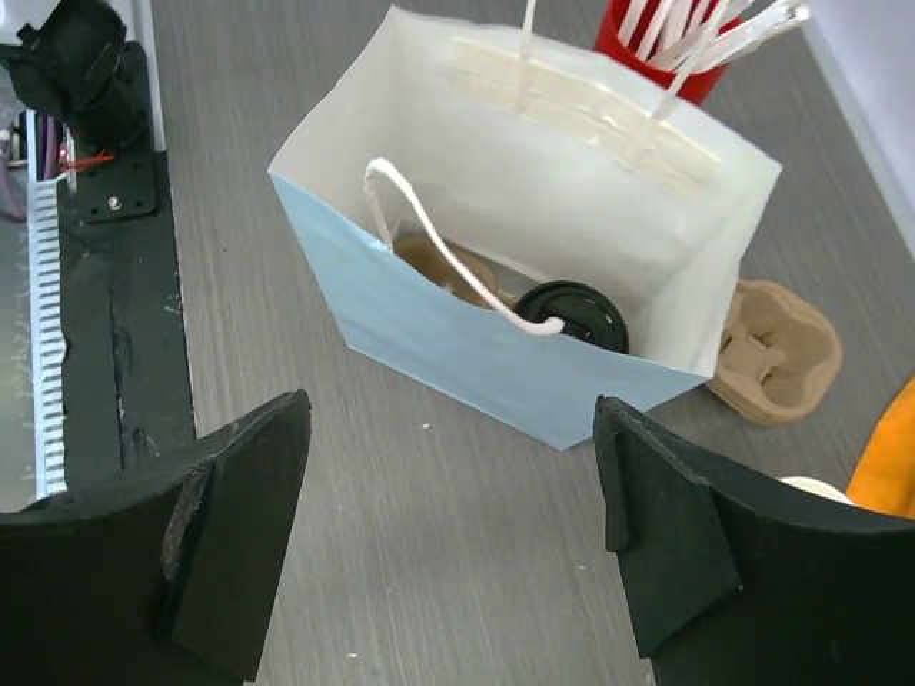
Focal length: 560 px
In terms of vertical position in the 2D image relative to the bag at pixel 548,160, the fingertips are further down.
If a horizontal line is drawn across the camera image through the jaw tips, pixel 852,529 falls below it.
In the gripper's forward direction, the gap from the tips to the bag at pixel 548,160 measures 0.227 m.
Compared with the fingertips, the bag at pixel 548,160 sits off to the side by 0.057 m right.
